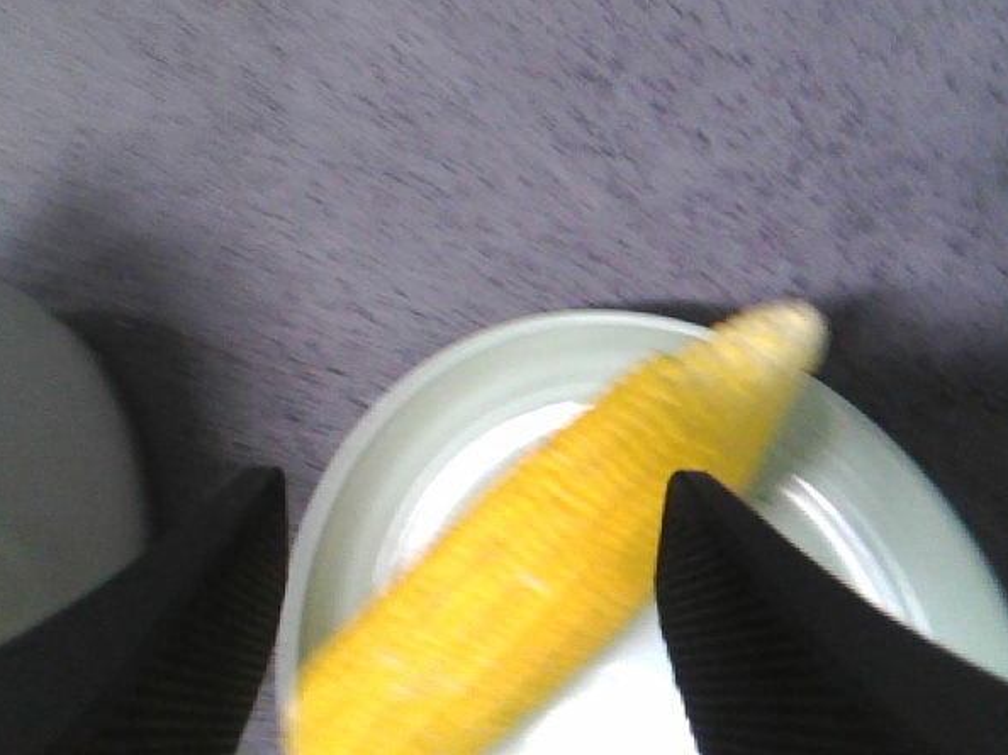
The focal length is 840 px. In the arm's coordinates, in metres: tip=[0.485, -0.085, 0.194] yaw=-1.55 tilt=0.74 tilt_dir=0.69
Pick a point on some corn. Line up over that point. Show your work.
Corn: pixel (543, 569)
Where the gripper would land: (659, 514)
Offset right in the image ≈ -0.028 m
Offset up in the image ≈ -0.014 m
Image right, in the arm's axes = (cos(yaw), sin(yaw)) = (cos(-1.55), sin(-1.55)) = (0.021, -1.000)
Image up, in the arm's axes = (-sin(yaw), cos(yaw)) = (1.000, 0.021)
Move = offset right × image right + offset up × image up = -0.028 × (0.021, -1.000) + (-0.014) × (1.000, 0.021) = (-0.015, 0.028) m
Goal = tip + move = (0.485, -0.085) + (-0.015, 0.028) = (0.470, -0.057) m
Distance to move = √((-0.015)² + 0.028²) = 0.032 m
Lined up before the move (within 0.02 m)? 0.032 ≥ 0.02, so no
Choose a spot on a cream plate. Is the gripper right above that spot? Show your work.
Cream plate: pixel (839, 487)
Where the gripper would land: (659, 514)
Offset right in the image ≈ 0.037 m
Offset up in the image ≈ 0.006 m
Image right, in the arm's axes = (cos(yaw), sin(yaw)) = (cos(-1.55), sin(-1.55)) = (0.021, -1.000)
Image up, in the arm's axes = (-sin(yaw), cos(yaw)) = (1.000, 0.021)
Move = offset right × image right + offset up × image up = 0.037 × (0.021, -1.000) + 0.006 × (1.000, 0.021) = (0.007, -0.037) m
Goal = tip + move = (0.485, -0.085) + (0.007, -0.037) = (0.492, -0.122) m
Distance to move = √(0.007² + (-0.037)²) = 0.038 m
Lined up (within 0.02 m)? 0.038 ≥ 0.02, so no
